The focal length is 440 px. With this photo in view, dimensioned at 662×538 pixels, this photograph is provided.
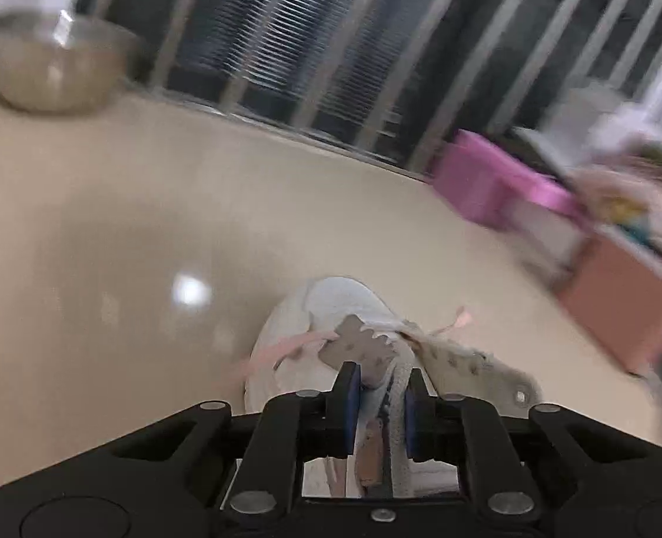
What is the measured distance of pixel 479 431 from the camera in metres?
0.083

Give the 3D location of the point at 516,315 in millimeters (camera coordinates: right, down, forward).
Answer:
(218, 56, 485)

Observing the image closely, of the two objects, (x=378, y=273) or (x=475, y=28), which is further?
(x=475, y=28)

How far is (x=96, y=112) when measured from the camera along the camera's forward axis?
1.609 ft

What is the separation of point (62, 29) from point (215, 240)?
0.431 meters

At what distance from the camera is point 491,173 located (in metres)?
0.713

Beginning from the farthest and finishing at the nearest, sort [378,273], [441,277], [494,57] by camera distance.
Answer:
[494,57] → [441,277] → [378,273]

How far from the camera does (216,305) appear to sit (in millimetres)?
295

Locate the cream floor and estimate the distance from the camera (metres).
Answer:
(77, 236), 0.288 metres

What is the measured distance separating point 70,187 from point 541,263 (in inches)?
26.66

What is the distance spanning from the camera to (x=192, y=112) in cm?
63.7

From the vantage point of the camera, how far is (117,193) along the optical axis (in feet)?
1.178

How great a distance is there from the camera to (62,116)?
43.8 cm

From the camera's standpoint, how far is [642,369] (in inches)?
18.18

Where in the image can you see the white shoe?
(325, 336)

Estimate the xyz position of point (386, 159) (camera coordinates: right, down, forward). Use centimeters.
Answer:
(10.6, -21.4, 83.8)

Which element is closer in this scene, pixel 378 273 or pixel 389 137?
pixel 378 273

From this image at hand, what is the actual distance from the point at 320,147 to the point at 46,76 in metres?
0.478

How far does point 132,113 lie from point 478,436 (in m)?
0.602
